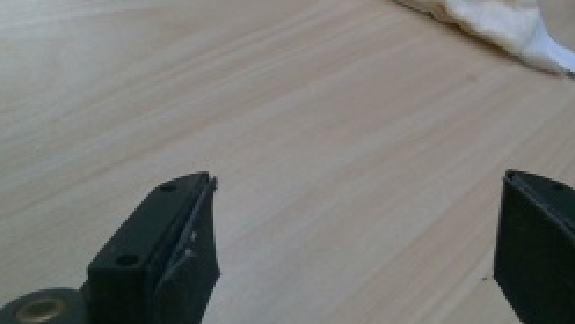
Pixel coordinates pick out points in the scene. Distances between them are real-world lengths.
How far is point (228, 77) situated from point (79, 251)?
0.097 meters

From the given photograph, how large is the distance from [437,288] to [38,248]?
134 mm

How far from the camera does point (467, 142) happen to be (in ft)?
0.773

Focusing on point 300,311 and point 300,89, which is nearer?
point 300,311

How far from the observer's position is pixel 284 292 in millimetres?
164

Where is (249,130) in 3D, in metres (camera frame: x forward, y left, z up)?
(0.203, 0.015, 0.012)

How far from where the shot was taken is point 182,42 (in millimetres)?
224

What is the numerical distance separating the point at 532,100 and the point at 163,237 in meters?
0.252

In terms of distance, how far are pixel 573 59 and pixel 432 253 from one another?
0.644 ft

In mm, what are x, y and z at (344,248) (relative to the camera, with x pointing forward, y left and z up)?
(181, -21, -32)

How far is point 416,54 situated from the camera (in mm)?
268

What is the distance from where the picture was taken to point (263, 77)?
0.225 m

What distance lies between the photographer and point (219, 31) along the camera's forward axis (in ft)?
0.771

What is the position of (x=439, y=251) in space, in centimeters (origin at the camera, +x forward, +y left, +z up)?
(19.2, -5.9, -3.5)

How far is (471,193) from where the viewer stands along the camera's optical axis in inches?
8.51

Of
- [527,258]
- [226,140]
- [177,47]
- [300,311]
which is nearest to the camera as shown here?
[527,258]

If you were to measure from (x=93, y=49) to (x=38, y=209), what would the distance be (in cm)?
7.6

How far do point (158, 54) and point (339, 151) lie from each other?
0.283 feet

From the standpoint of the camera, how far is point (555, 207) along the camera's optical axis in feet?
0.268

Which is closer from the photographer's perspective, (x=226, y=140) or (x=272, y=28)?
(x=226, y=140)

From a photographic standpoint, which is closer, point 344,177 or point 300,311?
point 300,311

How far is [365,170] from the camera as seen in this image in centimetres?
20.7

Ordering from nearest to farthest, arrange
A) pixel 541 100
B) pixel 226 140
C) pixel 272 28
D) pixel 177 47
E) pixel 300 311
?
pixel 300 311 → pixel 226 140 → pixel 177 47 → pixel 272 28 → pixel 541 100
